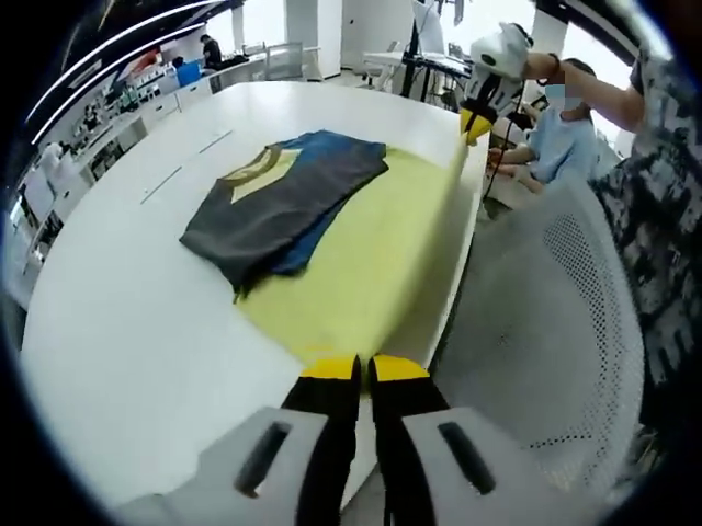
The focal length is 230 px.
depth at the folded garment @ x=292, y=197 - 30.5cm
the yellow cloth @ x=368, y=263 depth (from camera) - 25.5cm
the surface at x=276, y=269 compared to the surface at x=519, y=143, nearer - The surface at x=276, y=269
sensor-to-surface at x=307, y=395 distance - 7.7cm
the surface at x=207, y=336 or the surface at x=395, y=104 farther away - The surface at x=395, y=104
sensor-to-surface at x=432, y=352 distance - 20.4cm
direct distance the yellow cloth @ x=368, y=263–the folded garment @ x=292, y=197 - 14.6cm
the surface at x=319, y=187 observed depth - 31.8cm
